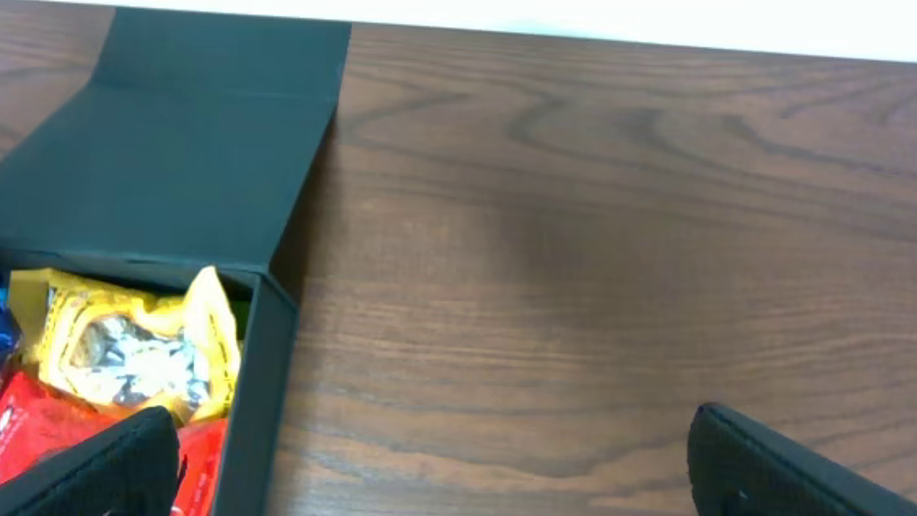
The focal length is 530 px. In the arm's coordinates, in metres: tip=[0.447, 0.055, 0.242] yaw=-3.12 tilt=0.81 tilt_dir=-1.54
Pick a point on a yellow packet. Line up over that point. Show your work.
Yellow packet: at (131, 350)
Where the gripper would land: (429, 458)
Gap right in the picture ≈ -0.167 m
Gap up in the picture ≈ 0.054 m
Picture right, in the arm's axes = (cos(yaw), sin(yaw)) = (cos(-3.12), sin(-3.12)) = (-1.000, -0.022)
Picture up, in the arm's axes = (-sin(yaw), cos(yaw)) = (0.022, -1.000)
Move = gap right * picture right + gap up * picture up = -0.167 * (-1.000, -0.022) + 0.054 * (0.022, -1.000) = (0.168, -0.050) m
Target = tip + move = (0.447, 0.055) + (0.168, -0.050) = (0.615, 0.005) m
Length of the move = sqrt(0.168^2 + (-0.050)^2) = 0.175 m
Lined up before moving (within 0.02 m)? 0.175 >= 0.02, so no
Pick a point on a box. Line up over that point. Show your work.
Box: at (145, 189)
Where the gripper would land: (429, 458)
Gap right in the picture ≈ -0.175 m
Gap up in the picture ≈ 0.152 m
Picture right, in the arm's axes = (cos(yaw), sin(yaw)) = (cos(-3.12), sin(-3.12)) = (-1.000, -0.022)
Picture up, in the arm's axes = (-sin(yaw), cos(yaw)) = (0.022, -1.000)
Move = gap right * picture right + gap up * picture up = -0.175 * (-1.000, -0.022) + 0.152 * (0.022, -1.000) = (0.178, -0.148) m
Target = tip + move = (0.447, 0.055) + (0.178, -0.148) = (0.625, -0.093) m
Length of the move = sqrt(0.178^2 + (-0.148)^2) = 0.231 m
Lined up before moving (within 0.02 m)? 0.231 >= 0.02, so no
